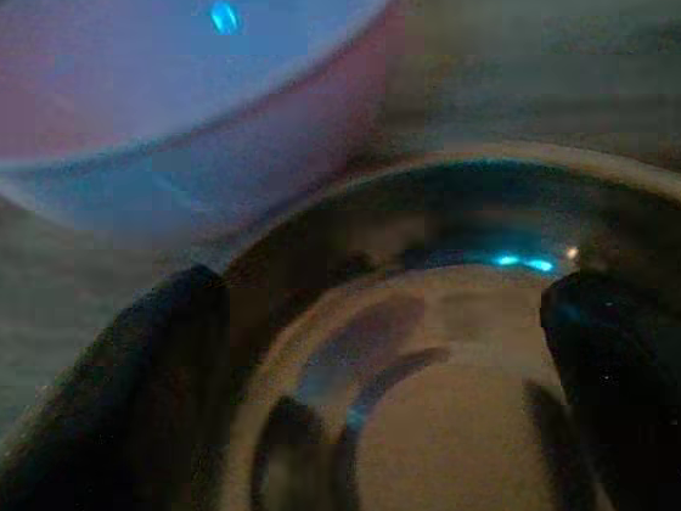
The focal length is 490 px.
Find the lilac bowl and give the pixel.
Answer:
(165, 99)

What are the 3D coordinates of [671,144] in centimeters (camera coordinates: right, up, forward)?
(9.1, 3.0, 13.4)

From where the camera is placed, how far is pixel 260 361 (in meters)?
0.118

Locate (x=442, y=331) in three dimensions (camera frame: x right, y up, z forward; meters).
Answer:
(0.025, -0.019, 0.120)

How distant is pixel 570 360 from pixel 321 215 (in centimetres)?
6.6

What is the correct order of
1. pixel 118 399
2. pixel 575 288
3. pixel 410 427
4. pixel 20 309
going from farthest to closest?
pixel 20 309 > pixel 410 427 > pixel 575 288 > pixel 118 399

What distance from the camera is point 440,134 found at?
156mm

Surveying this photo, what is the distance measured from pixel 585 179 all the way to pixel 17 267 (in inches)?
7.04

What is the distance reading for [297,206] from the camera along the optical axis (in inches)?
4.83

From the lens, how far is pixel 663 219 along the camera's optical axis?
105 millimetres

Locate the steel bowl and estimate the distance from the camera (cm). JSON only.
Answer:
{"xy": [468, 465], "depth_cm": 10.4}

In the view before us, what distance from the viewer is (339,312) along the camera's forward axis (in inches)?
5.00

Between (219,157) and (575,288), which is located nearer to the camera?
(575,288)

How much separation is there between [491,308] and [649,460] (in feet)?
0.185

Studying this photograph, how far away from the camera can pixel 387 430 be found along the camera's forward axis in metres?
0.111

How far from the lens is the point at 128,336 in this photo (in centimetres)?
6.9

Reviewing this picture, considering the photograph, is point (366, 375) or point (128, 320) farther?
point (366, 375)

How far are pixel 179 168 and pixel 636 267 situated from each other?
107 millimetres

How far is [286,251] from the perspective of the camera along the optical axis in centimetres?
12.3
